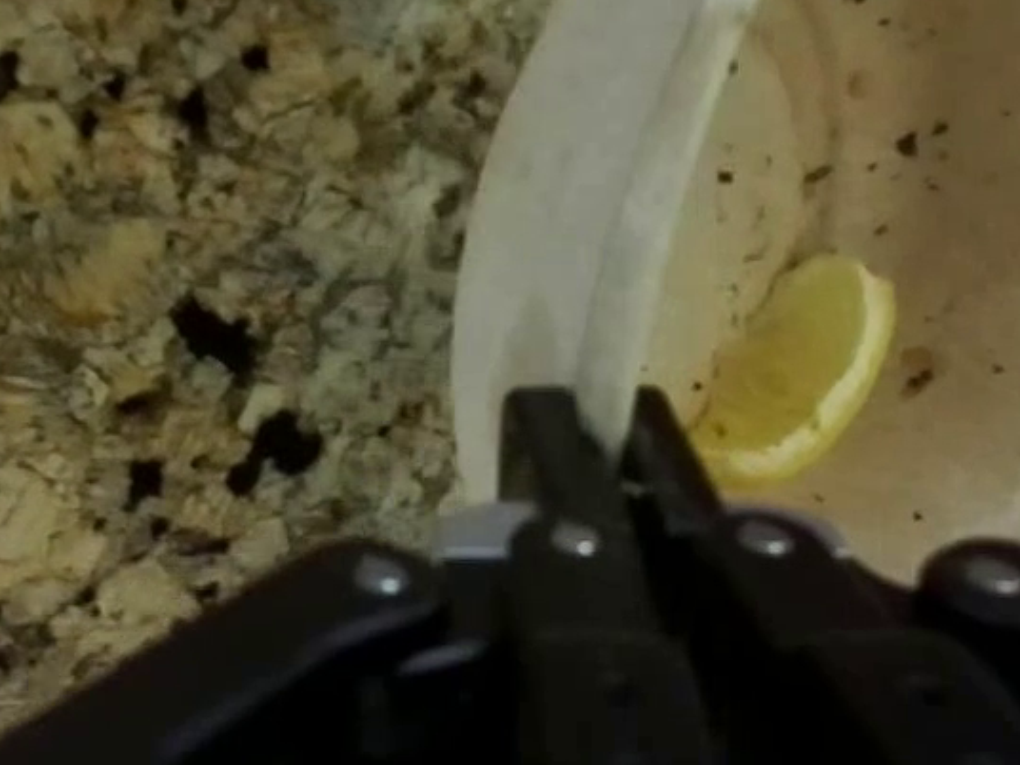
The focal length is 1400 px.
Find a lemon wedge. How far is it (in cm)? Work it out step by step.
Position in the image: (802, 364)
Edge pixels: (740, 335), (851, 419)
Size in pixels = √((851 - 740)² + (419 - 335)²) = 139 px
Physical size ≈ 2.8 cm
Depth = focal length × physical size / size in pixels = 1400 × 2.8 / 139 = 28.2 cm
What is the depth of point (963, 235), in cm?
28.8
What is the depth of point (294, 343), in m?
0.35
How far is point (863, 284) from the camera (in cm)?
28.1
